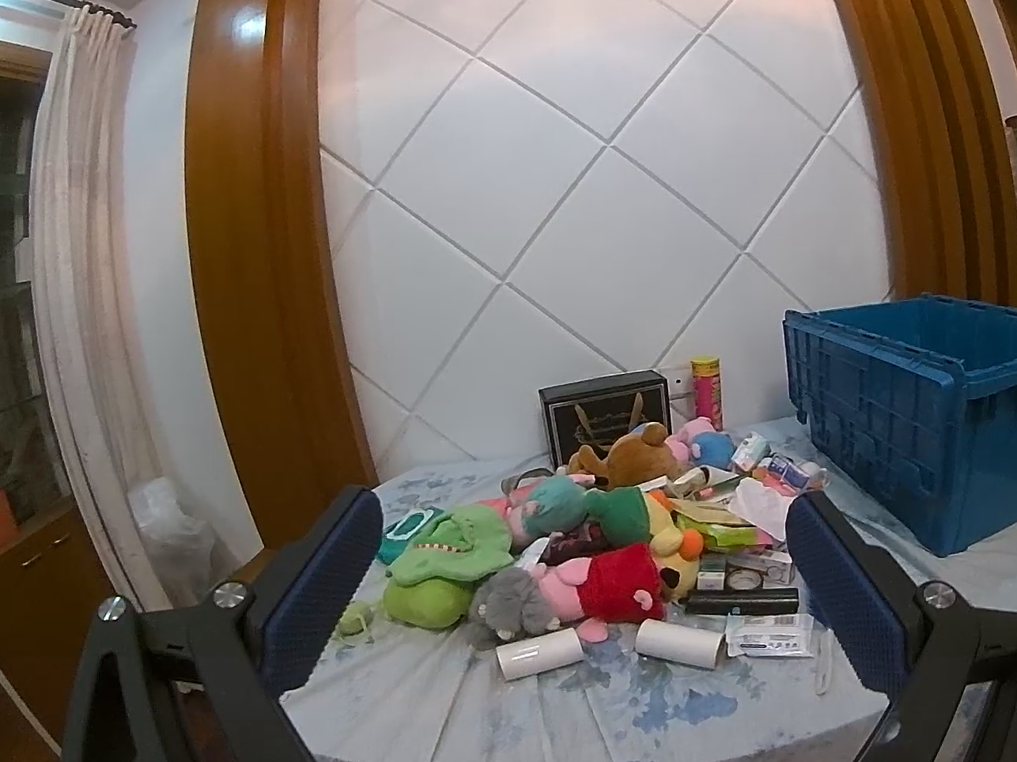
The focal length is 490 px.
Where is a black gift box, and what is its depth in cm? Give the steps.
Location: (595, 413)
Edge pixels: (546, 428), (668, 403)
Apparent size = √((668 − 546)² + (428 − 403)²) = 125 px
Physical size ≈ 28.5 cm
Distance = focal length × physical size / apparent size = 490 × 28.5 / 125 = 111.7 cm
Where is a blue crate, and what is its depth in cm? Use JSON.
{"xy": [951, 406], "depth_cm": 45.7}
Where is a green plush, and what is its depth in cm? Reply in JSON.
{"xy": [463, 545], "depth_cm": 64.6}
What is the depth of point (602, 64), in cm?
107.8
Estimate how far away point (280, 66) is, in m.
0.94
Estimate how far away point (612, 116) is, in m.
1.11
